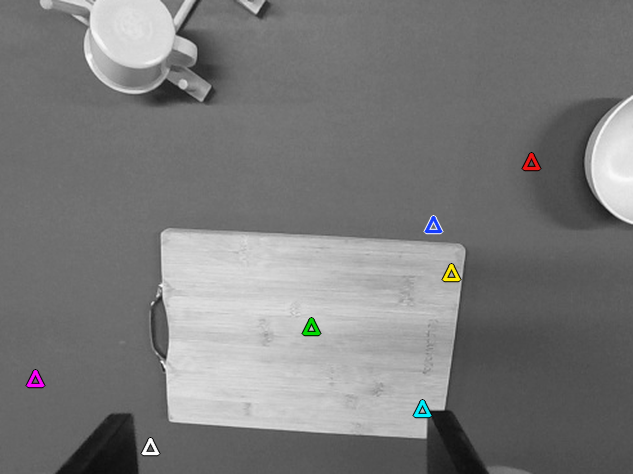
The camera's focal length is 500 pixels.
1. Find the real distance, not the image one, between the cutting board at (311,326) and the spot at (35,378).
13.8 inches
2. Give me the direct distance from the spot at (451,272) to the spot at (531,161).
5.6 inches
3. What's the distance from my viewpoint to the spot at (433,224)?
21.5 inches
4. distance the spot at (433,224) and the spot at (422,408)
8.7 inches
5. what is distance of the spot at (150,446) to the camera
24.4 inches
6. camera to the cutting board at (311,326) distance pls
22.2 inches
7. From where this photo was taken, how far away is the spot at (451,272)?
21.4 inches
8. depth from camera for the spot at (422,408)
22.9 inches
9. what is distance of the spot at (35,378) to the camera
23.8 inches
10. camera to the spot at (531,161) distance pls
20.8 inches
